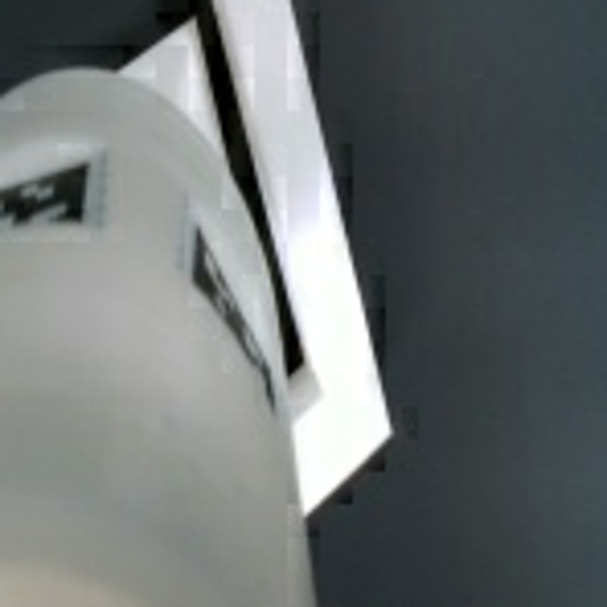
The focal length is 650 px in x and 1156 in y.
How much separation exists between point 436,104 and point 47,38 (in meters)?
0.148

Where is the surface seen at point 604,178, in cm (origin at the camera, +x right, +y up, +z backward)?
(12.5, 2.9, -28.1)

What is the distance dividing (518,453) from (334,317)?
104mm

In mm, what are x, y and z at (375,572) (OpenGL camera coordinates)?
(30, -64, -273)

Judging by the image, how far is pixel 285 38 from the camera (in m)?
0.215

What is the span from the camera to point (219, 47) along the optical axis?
0.774ft

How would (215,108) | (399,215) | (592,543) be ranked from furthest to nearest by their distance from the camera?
(592,543) > (399,215) > (215,108)

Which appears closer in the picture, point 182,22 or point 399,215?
point 182,22

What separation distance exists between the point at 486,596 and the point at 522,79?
124 mm

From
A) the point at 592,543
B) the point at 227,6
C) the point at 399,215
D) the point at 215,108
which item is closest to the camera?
the point at 227,6

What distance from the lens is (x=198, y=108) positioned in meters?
0.224

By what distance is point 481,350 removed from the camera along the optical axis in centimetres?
27.6

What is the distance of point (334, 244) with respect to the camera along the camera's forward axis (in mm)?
226

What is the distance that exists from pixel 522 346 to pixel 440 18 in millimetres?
85

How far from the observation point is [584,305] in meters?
0.285

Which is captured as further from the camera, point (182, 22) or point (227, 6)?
point (182, 22)

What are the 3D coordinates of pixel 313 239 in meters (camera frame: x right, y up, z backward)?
(0.003, 0.012, -0.224)

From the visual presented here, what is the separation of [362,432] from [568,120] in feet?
0.384

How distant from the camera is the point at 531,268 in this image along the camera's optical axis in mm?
277

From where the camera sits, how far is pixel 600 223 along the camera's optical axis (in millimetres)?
283

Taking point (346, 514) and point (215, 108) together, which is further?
point (346, 514)

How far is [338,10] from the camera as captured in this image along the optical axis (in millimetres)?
249

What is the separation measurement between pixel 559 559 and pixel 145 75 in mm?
211
